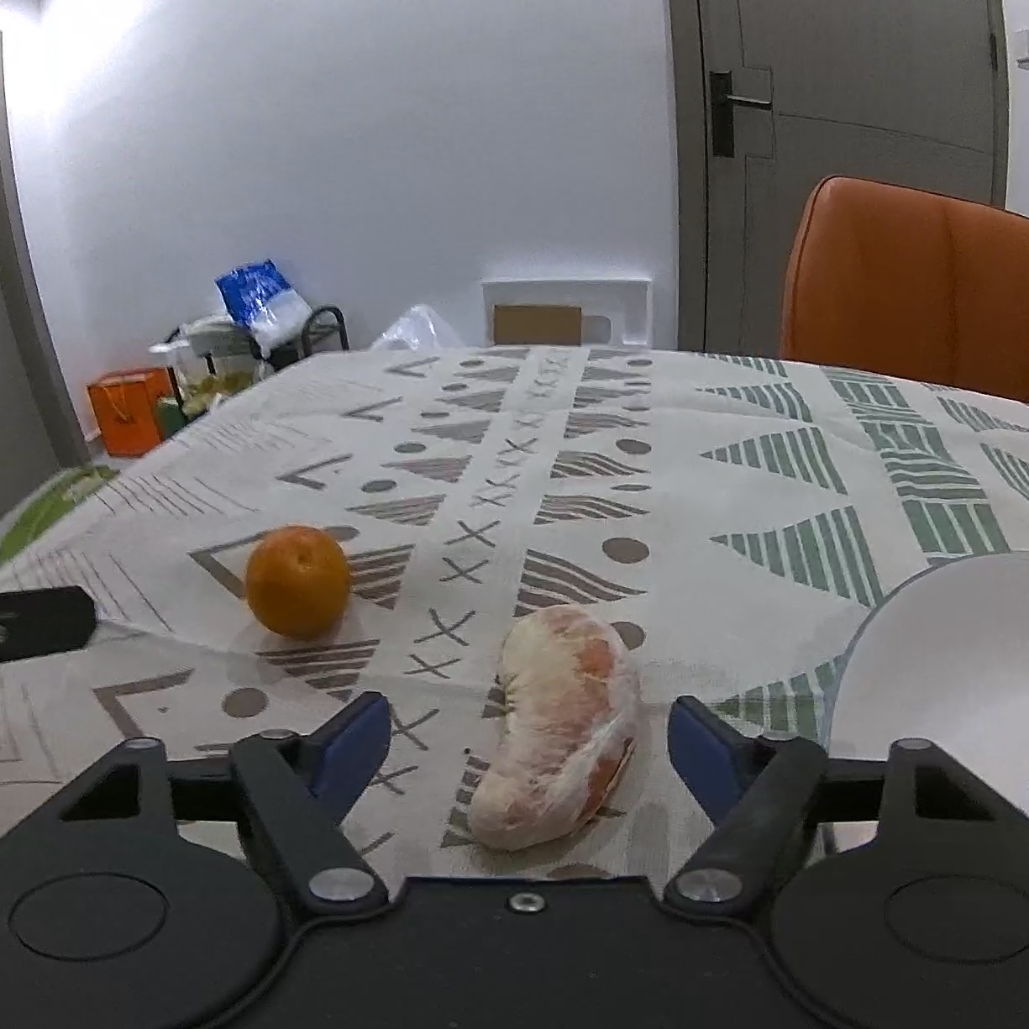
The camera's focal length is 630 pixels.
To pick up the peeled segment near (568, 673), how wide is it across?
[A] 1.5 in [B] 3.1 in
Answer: A
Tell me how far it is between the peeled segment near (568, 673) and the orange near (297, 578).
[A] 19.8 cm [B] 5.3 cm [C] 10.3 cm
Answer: C
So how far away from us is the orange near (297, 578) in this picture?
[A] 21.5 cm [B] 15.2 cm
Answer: A
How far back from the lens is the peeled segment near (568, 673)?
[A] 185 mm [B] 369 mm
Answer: A
